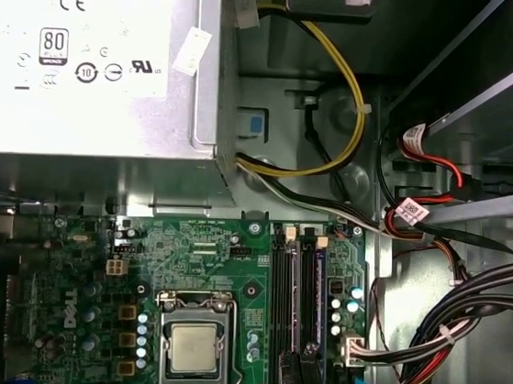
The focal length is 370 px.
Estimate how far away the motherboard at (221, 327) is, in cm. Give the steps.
True span ≈ 23.3 cm
Edges: (20, 327), (365, 327)
Span in pixels = 365 - 20 = 345 px
Distance from the camera = focal length · true span / span in pixels = 370 · 23.3 / 345 = 25.0 cm
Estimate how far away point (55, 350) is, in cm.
24.0
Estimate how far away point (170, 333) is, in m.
0.243
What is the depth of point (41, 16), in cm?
11.3
